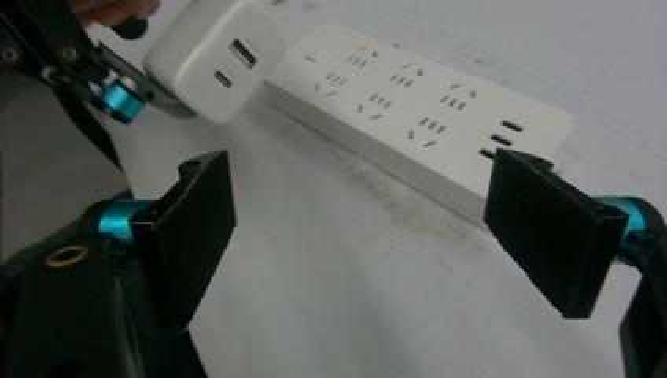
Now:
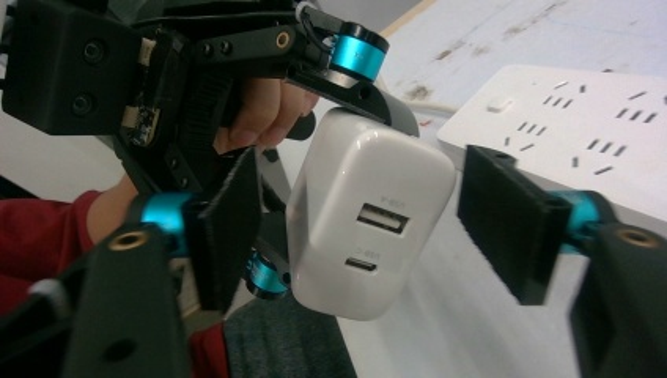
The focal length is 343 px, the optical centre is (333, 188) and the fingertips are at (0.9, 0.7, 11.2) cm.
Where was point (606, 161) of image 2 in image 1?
[378, 110]
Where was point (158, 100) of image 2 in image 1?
out of view
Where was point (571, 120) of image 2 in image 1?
[363, 77]
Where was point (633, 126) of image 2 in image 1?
[398, 88]
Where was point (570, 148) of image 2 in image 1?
[358, 98]
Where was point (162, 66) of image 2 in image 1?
out of view
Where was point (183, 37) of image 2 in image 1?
out of view
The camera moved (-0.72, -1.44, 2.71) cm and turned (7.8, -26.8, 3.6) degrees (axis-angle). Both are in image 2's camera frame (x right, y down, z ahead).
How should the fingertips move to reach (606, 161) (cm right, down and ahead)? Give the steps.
Match in image 1: (378, 110)
Lens distortion: small
With the camera's turn undone = (378, 110) rotated by (-7.8, 26.8, -3.6) degrees = (558, 140)
Disparity in x = 558 - 606 = -48 px
Pixels from centre = 558 - 333 = 225 px
Depth = (focal length * move right - pixels from centre * move ahead) / disparity = (343 * (-0.72) - 225 * 2.71) / (-48) = (-246.96 - 609.75) / (-48) = -856.71 / (-48) = 17.8 cm
Right of the camera ~ 14.3 cm
Down from the camera ~ -1.4 cm
From the fingertips = (right, down, depth) - fingertips = (14.3, -1.4, 17.8) - (0.9, 0.7, 11.2) = (13.4, -2.1, 6.6) cm
Would the fingertips close on that exact spot? no
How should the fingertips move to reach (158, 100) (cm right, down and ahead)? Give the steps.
Match in image 1: out of view, so can't triangulate
Depth ~ 13.3 cm
Right of the camera = (x - centre x) * depth / focal length = (158 - 333) * 13.3 / 343 = -6.8 cm
Down from the camera = (y - centre y) * depth / focal length = (100 - 188) * 13.3 / 343 = -3.4 cm
From the fingertips = (right, down, depth) - fingertips = (-6.8, -3.4, 13.3) - (0.9, 0.7, 11.2) = (-7.7, -4.1, 2.1) cm
Would the fingertips close on that exact spot? no
